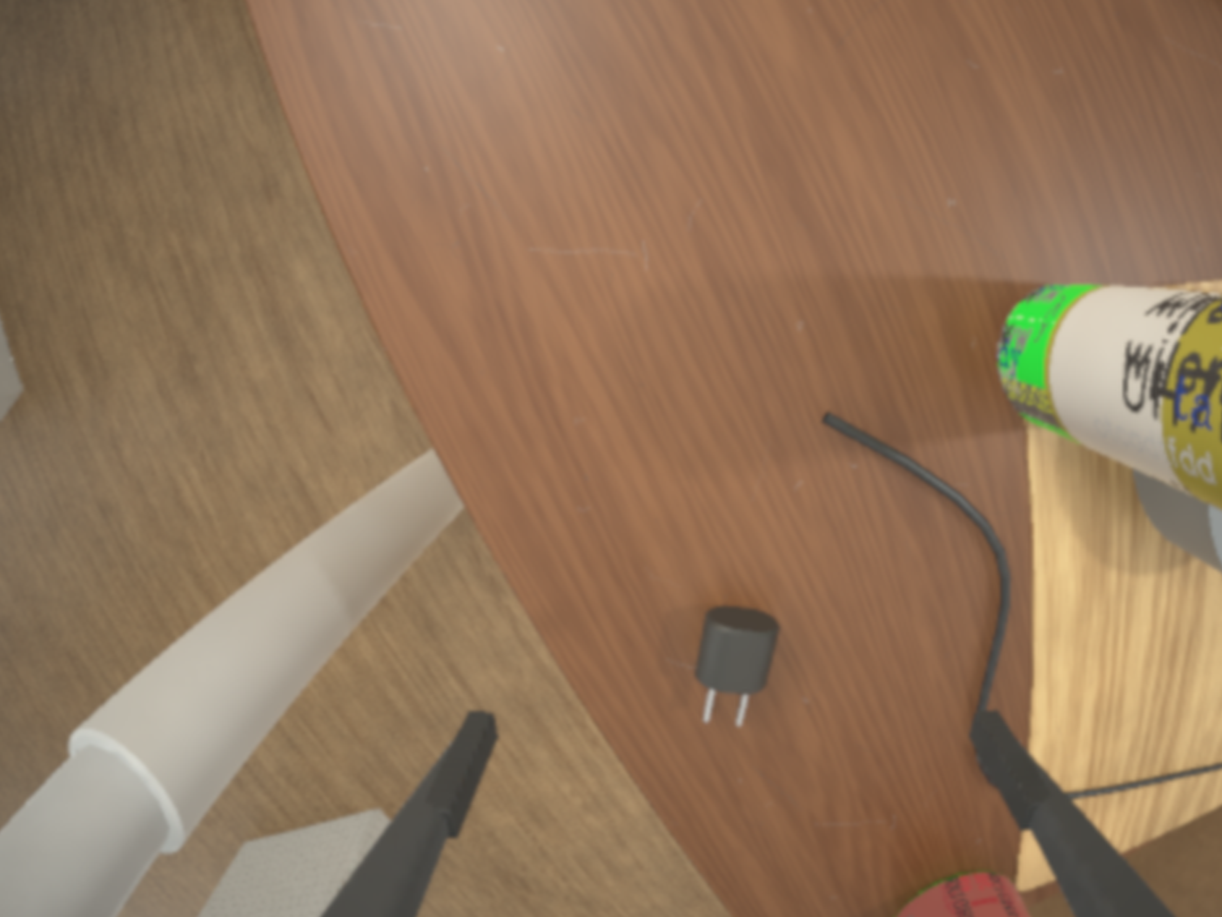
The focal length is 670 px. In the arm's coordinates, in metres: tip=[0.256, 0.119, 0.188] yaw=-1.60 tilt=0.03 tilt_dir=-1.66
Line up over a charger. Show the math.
Charger: at (735, 654)
Going straight down, the gripper lands at: (714, 554)
Error right in the image ~ 0.007 m
Error up in the image ~ -0.030 m
Image right, in the arm's axes = (cos(yaw), sin(yaw)) = (cos(-1.60), sin(-1.60)) = (-0.029, -1.000)
Image up, in the arm's axes = (-sin(yaw), cos(yaw)) = (1.000, -0.029)
Move = error right * image right + error up * image up = 0.007 * (-0.029, -1.000) + (-0.030) * (1.000, -0.029) = (-0.030, -0.006) m
New position = tip + move = (0.256, 0.119) + (-0.030, -0.006) = (0.226, 0.113) m
Distance to move = sqrt((-0.030)**2 + (-0.006)**2) = 0.031 m
Lined up to begin with (within 0.02 m)? 0.031 >= 0.02, so no
